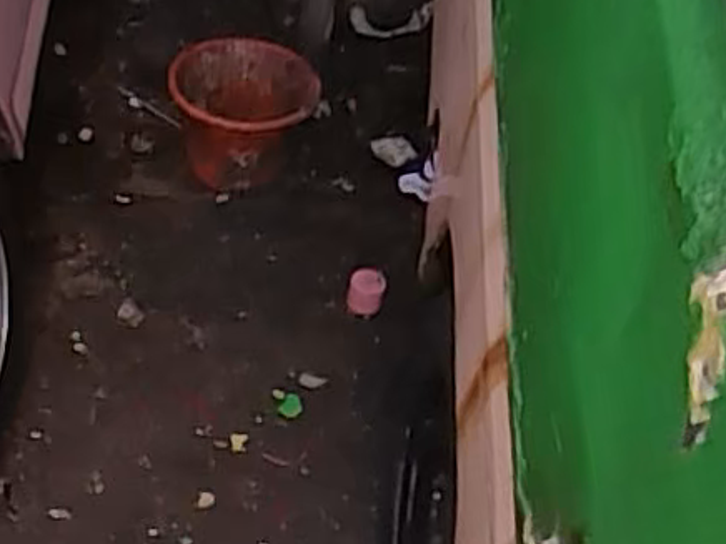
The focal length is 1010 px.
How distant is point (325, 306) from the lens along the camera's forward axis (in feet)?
5.585

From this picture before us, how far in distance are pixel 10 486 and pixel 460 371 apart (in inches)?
33.01

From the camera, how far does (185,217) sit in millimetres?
1776

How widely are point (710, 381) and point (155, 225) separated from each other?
140.1 cm

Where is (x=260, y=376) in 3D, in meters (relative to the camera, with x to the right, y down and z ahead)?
(-0.170, 0.170, 1.614)

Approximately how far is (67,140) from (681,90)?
162.8cm

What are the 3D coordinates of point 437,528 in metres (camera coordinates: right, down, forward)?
(0.089, 0.322, 1.263)

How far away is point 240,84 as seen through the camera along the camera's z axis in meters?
1.836

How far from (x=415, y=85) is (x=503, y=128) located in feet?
3.611

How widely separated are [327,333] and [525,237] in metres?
0.904

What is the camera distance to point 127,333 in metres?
1.633

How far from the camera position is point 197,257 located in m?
1.737

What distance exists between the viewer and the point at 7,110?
4.550 ft

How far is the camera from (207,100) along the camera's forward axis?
72.82 inches

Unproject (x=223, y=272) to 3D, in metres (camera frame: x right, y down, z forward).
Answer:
(-0.244, 0.001, 1.725)

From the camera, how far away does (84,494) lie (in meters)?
1.449

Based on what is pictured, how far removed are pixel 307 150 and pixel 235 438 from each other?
2.113ft

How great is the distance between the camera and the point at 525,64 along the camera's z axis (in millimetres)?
884
